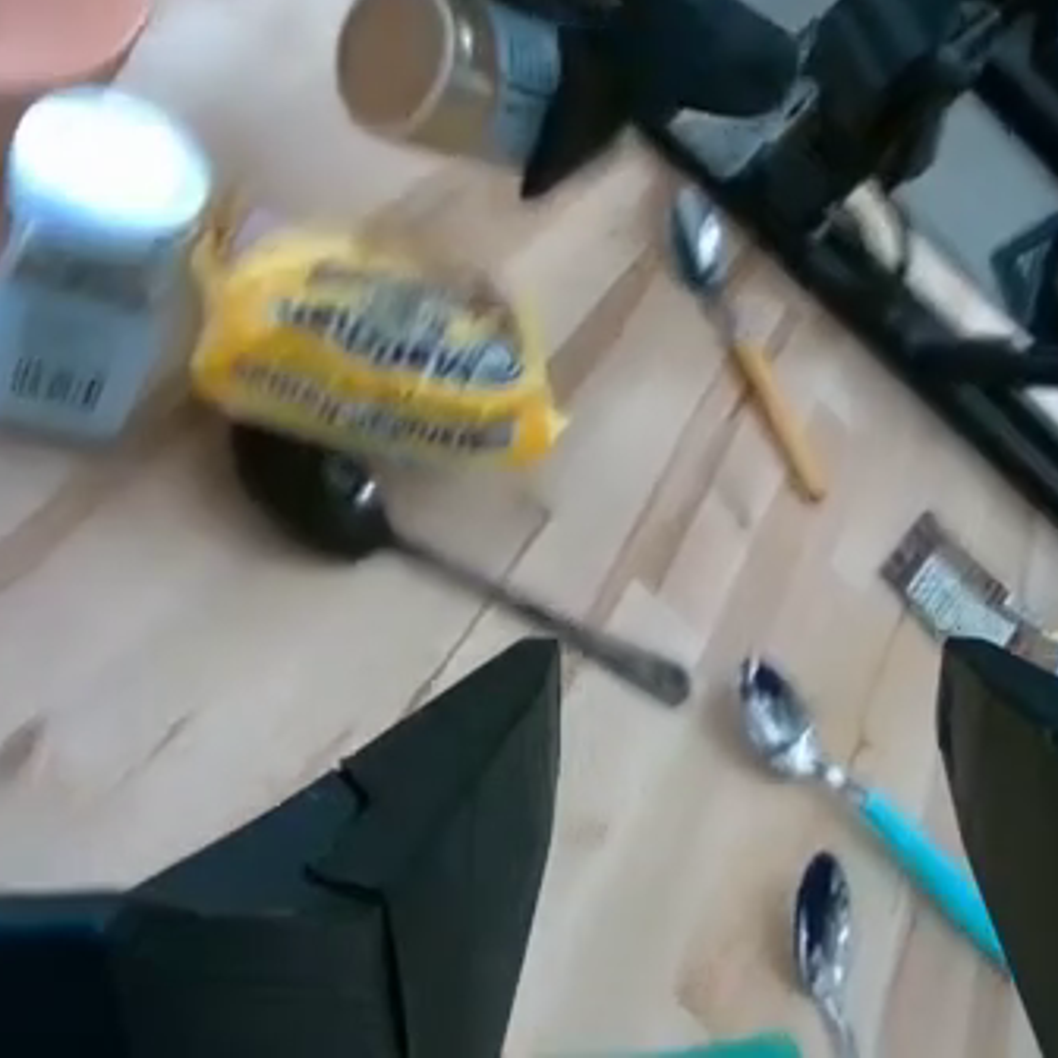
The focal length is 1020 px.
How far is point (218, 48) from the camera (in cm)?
45.1
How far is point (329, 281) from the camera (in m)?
0.343
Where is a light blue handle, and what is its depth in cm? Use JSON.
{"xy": [933, 870], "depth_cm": 44.2}
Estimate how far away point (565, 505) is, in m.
0.437
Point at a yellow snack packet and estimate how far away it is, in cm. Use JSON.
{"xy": [366, 347], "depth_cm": 34.3}
